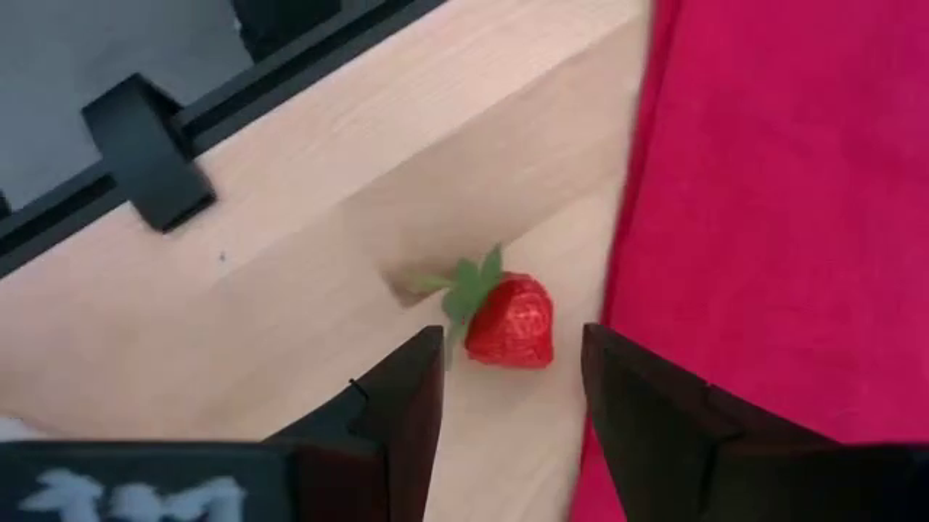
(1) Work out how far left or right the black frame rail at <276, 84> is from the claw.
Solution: 8.2 centimeters left.
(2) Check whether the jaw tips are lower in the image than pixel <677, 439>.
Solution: No.
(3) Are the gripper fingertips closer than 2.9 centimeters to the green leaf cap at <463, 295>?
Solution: No.
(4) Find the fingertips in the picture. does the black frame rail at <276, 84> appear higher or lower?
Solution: Higher.
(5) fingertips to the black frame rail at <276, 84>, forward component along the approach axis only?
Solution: 9.0 centimeters.
